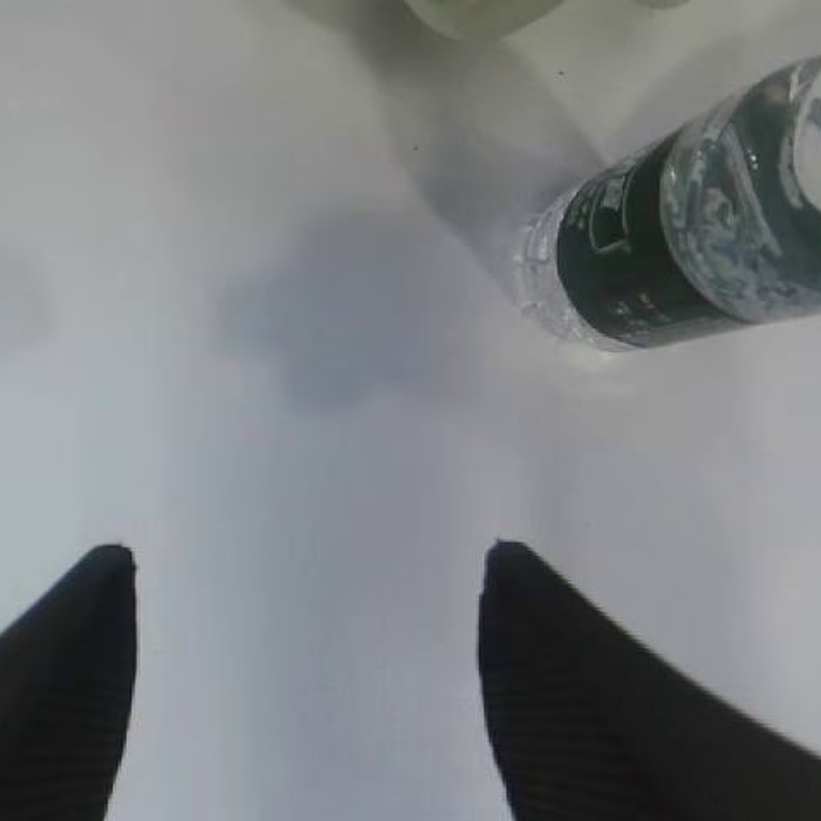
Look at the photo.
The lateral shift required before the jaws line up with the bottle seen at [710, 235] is 9.1 cm right.
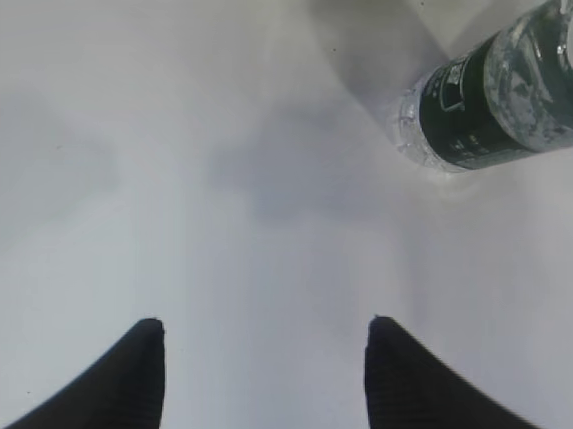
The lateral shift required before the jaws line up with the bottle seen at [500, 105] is 9.1 cm right.
